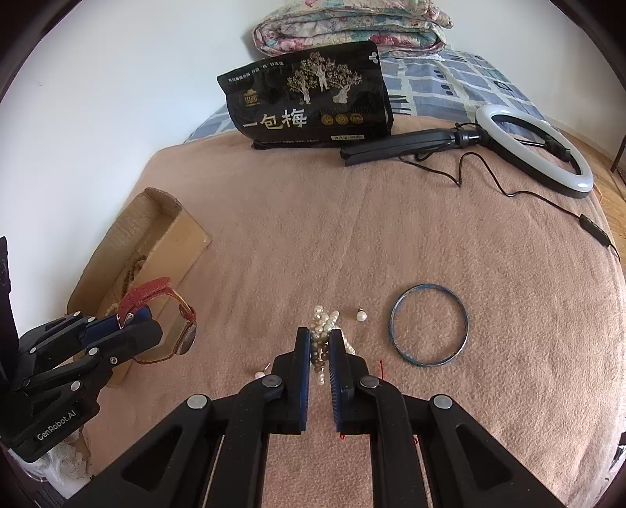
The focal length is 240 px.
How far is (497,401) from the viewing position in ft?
0.424

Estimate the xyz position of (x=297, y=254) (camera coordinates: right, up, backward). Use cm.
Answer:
(-1.7, 1.7, -24.1)

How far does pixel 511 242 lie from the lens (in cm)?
18.8

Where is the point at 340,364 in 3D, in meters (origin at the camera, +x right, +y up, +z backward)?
(0.010, -0.037, -0.089)

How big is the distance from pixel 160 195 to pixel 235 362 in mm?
253

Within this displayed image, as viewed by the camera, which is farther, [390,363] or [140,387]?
[140,387]

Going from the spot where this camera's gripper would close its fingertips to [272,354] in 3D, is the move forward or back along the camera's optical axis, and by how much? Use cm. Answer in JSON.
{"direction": "forward", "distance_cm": 6.9}

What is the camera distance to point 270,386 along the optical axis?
0.247 feet

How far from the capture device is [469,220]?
8.37 inches

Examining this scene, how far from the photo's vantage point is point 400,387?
16.0 cm

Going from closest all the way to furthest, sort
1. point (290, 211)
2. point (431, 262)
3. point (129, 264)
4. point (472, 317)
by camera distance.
1. point (472, 317)
2. point (431, 262)
3. point (290, 211)
4. point (129, 264)

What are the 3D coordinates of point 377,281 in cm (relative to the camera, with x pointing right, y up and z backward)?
(5.5, -0.8, -20.7)

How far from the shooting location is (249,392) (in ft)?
0.233

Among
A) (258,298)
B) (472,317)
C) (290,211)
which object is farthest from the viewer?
(290,211)

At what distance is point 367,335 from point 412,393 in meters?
0.060

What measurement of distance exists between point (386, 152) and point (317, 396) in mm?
281

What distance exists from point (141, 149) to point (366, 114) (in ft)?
1.857

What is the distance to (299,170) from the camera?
0.308m

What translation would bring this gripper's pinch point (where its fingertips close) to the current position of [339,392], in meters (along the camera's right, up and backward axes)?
(0.007, -0.005, 0.055)

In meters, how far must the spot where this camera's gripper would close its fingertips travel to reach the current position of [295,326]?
0.080

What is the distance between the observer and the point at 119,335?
103 millimetres

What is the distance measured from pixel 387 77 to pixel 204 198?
0.575 metres

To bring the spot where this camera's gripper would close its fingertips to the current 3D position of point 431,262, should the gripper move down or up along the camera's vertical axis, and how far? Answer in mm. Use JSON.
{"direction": "up", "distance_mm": 45}

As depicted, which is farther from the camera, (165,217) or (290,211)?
(165,217)

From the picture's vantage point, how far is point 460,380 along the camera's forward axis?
0.149 metres

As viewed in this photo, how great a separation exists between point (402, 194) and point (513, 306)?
0.167m

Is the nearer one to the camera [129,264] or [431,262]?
[431,262]
